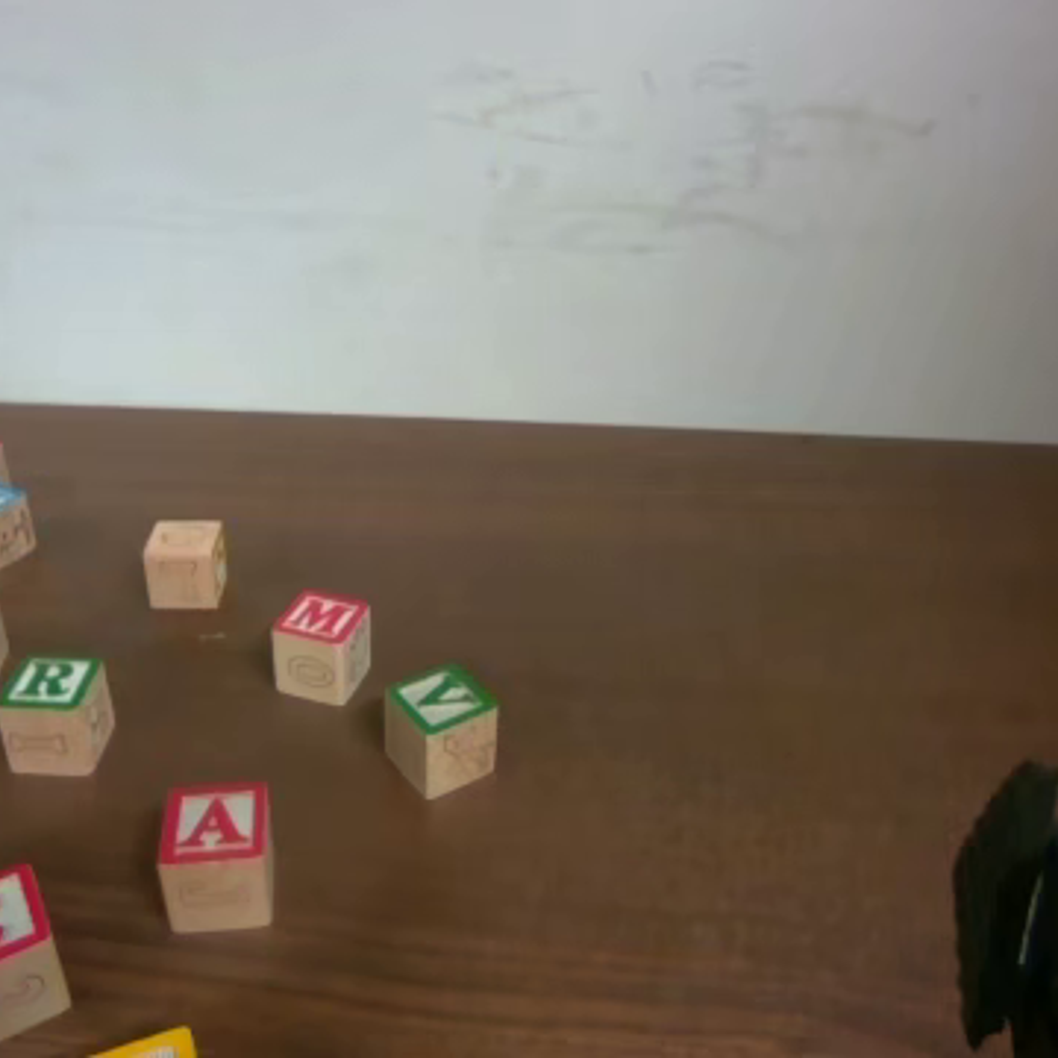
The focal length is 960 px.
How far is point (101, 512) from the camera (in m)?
0.516
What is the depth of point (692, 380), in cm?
59.9
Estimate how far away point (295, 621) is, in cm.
37.4
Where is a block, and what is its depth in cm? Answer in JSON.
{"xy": [213, 841], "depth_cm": 27.7}
